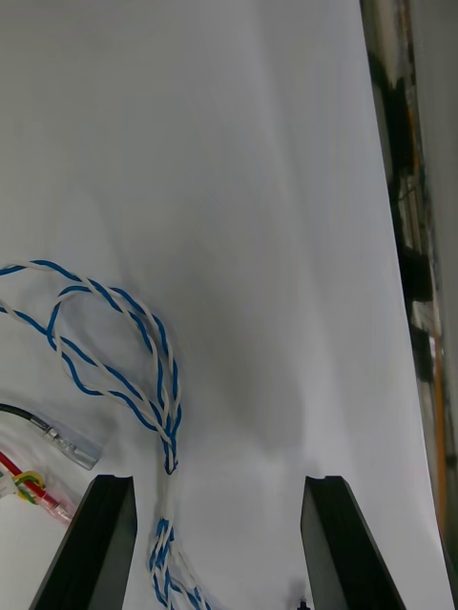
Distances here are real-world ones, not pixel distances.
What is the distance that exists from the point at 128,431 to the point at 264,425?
40 millimetres

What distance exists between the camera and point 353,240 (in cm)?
9.7

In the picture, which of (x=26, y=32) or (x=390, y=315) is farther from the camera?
(x=390, y=315)

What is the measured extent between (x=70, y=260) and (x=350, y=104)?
0.077m

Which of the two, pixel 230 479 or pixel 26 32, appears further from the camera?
pixel 230 479

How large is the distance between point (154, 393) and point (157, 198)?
0.176 feet

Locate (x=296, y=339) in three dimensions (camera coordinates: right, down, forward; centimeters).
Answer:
(2.1, 1.0, 10.5)

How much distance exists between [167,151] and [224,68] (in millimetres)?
22

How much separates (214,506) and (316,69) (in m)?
0.127

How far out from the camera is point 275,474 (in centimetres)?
11.8

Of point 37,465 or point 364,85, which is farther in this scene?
point 37,465

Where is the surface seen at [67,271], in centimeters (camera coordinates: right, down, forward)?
(-3.9, -0.9, 9.6)

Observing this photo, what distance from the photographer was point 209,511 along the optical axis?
121mm

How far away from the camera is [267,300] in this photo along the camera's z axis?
0.101m

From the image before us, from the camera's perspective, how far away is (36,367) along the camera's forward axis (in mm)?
103

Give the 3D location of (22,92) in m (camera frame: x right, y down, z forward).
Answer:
(-0.044, -0.047, 0.083)

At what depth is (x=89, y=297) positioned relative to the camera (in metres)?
0.098

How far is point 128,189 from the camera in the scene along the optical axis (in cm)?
9.0

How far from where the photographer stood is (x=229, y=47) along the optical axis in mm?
82

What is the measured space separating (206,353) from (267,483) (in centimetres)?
5.0

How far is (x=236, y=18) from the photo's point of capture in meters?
0.081
